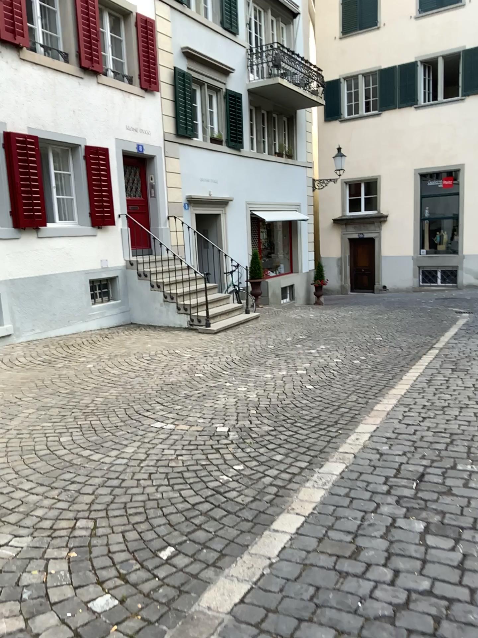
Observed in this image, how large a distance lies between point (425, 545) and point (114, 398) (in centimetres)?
326

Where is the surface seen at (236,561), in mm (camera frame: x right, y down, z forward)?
(-16, 1089, 2369)

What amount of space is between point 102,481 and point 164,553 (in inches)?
36.7

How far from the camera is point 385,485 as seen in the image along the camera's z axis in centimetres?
307

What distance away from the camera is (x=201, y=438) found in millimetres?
3967

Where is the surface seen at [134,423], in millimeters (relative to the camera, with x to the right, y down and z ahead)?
(-855, 863, 4289)

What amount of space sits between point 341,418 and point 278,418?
510 millimetres

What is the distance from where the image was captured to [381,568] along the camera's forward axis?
2.26 metres

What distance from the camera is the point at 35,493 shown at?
303 cm

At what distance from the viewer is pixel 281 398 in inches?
195

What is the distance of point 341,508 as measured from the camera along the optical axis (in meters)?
2.82

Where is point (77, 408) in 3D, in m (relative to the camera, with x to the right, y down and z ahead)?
(-1.43, 0.80, 4.64)

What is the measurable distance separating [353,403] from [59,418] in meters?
2.53

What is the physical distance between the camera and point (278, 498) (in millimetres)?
2982

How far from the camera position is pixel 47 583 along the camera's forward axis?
86.6 inches

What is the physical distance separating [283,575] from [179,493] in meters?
0.99

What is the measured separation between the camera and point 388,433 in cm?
395
